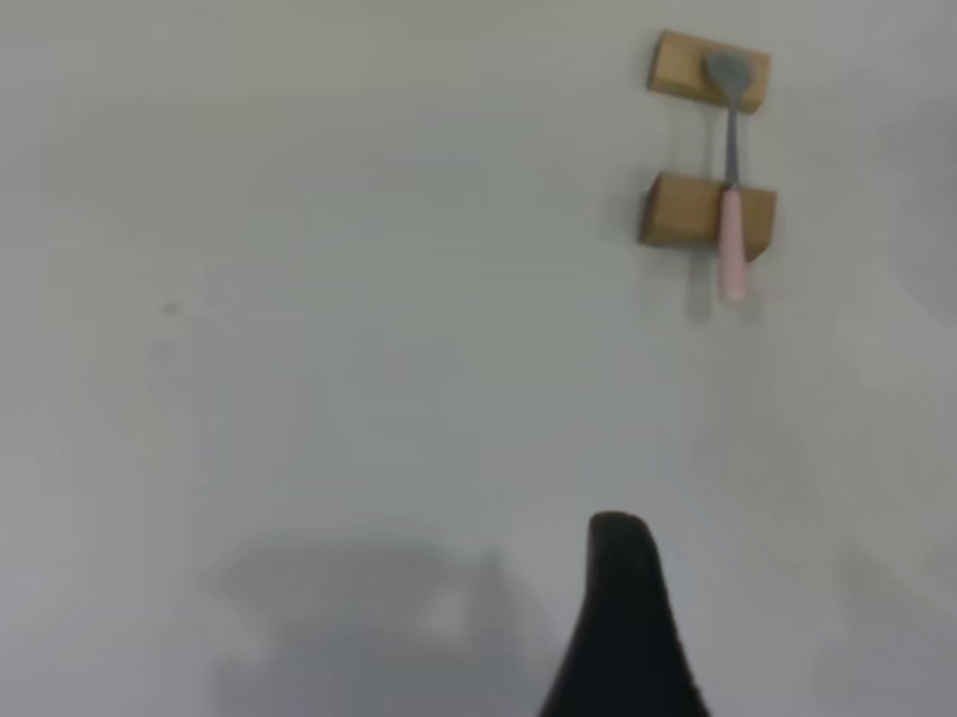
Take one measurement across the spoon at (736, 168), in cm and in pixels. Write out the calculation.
Real span: about 13.0 cm
Edge pixels: (728, 53), (745, 296)
Span in the image = sqrt((745 - 728)^2 + (296 - 53)^2) = 244 px
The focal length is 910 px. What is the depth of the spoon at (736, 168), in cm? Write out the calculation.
Distance = focal length * real span / span in the image = 910 * 13.0 / 244 = 48.5 cm
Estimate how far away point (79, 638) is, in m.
0.423
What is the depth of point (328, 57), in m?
0.495
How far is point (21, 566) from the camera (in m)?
0.428
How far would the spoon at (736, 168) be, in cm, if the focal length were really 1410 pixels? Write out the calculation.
Distance = focal length * real span / span in the image = 1410 * 13.0 / 244 = 75.1 cm
